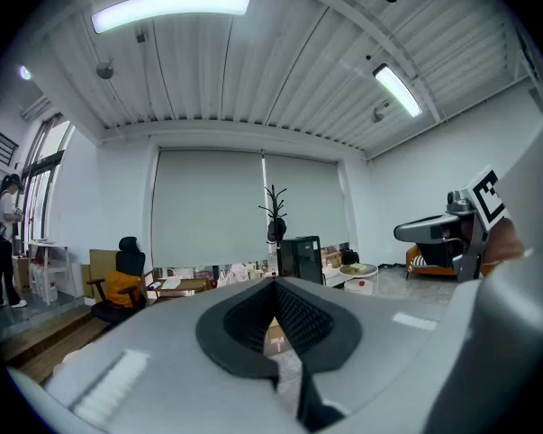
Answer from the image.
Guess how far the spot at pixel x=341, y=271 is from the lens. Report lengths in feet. 6.4
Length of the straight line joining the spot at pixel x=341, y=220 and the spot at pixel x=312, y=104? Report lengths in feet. 7.4
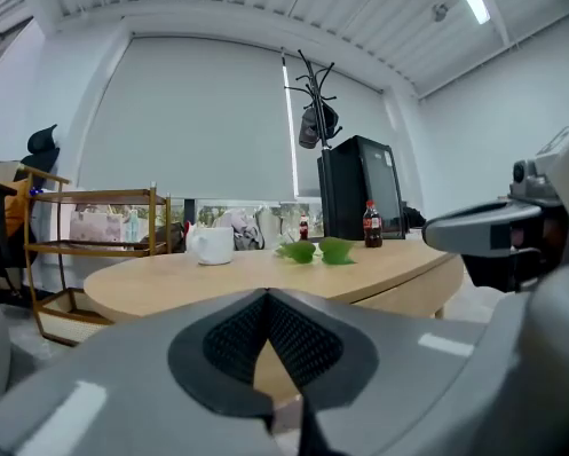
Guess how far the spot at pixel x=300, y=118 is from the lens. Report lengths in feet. 5.0
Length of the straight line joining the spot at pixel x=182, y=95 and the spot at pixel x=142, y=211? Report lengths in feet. 3.5
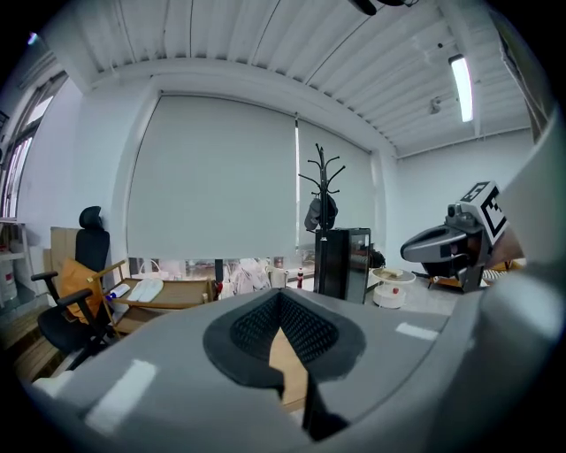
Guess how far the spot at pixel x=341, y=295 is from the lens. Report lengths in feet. 3.4
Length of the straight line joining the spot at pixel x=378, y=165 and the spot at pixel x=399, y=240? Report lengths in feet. 5.7
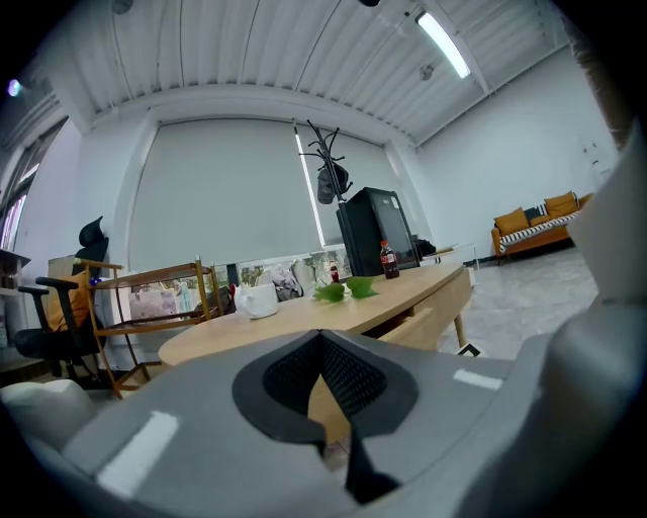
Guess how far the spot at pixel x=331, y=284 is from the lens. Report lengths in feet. 1.3
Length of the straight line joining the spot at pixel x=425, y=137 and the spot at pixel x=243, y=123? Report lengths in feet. 11.5
